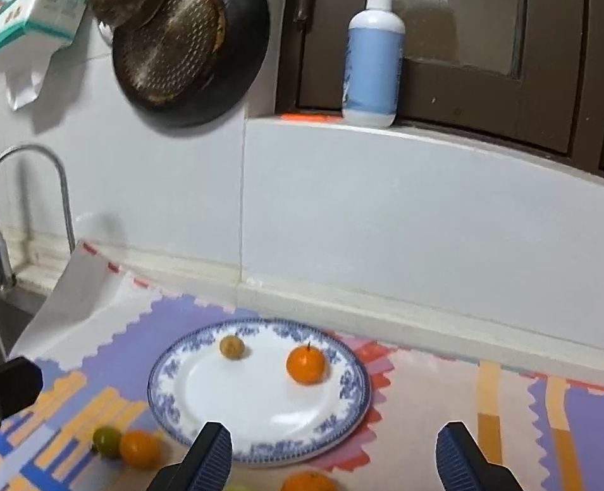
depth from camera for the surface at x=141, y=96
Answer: Approximately 0.426 m.
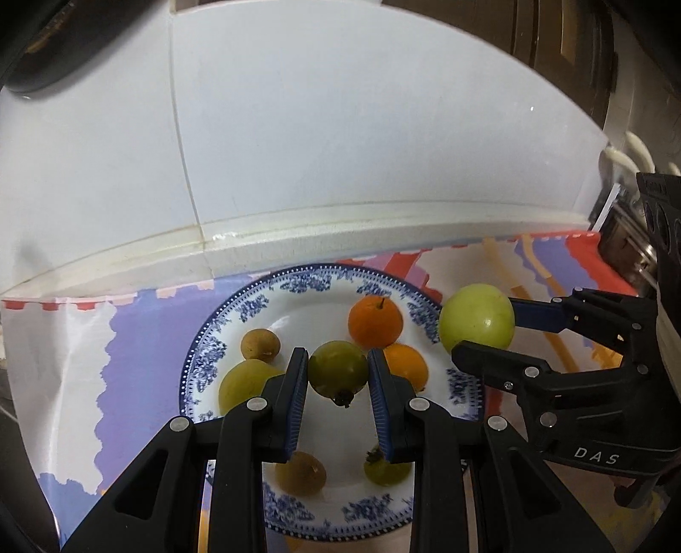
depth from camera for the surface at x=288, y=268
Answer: Approximately 0.234 m.
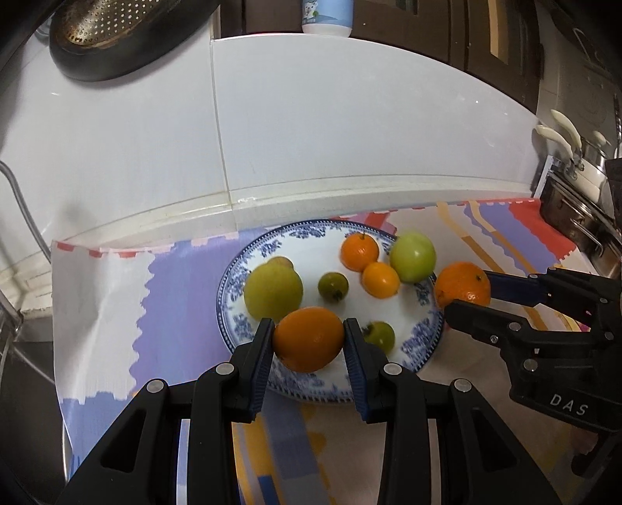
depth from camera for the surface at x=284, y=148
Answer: Approximately 0.252 m.
